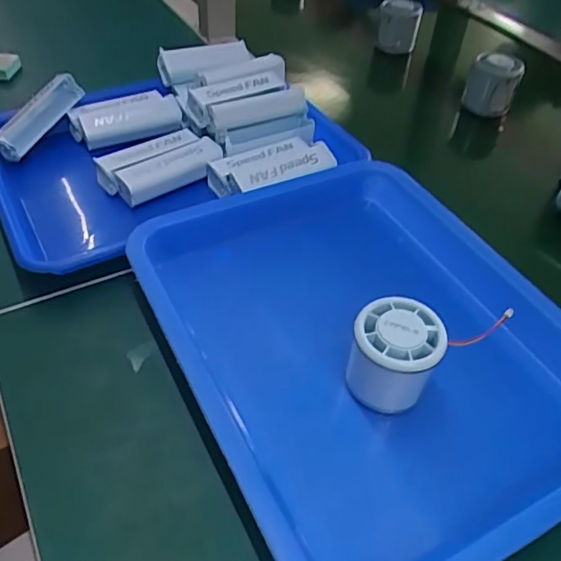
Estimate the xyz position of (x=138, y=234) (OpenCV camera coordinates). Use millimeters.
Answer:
(-113, -36, 444)

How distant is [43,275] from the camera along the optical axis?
17.30 inches

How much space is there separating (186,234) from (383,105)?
61.1cm

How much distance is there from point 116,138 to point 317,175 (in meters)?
0.21

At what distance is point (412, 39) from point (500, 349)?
54.2 centimetres

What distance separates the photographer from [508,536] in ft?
0.97

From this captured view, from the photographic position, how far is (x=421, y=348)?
0.34 meters

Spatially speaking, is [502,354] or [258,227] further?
[258,227]

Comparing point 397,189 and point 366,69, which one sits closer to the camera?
point 397,189

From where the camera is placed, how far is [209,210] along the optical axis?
470 mm

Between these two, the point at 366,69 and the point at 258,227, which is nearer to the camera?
the point at 258,227

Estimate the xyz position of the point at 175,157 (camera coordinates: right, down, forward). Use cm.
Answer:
(-10.1, -11.8, 54.0)

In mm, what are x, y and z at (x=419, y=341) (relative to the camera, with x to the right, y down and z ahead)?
(86, 38, 347)

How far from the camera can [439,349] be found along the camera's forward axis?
0.34 m

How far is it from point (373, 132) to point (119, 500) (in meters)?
0.84

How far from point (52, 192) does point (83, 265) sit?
0.443 feet

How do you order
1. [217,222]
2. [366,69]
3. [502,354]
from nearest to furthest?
[502,354] < [217,222] < [366,69]

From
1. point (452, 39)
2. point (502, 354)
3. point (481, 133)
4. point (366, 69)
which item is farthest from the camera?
point (452, 39)

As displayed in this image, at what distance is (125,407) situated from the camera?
14.93 inches

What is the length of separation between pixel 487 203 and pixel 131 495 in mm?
880

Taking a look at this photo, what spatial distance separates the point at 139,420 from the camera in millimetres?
374

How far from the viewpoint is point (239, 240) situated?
0.49 metres

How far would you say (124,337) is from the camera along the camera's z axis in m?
0.43
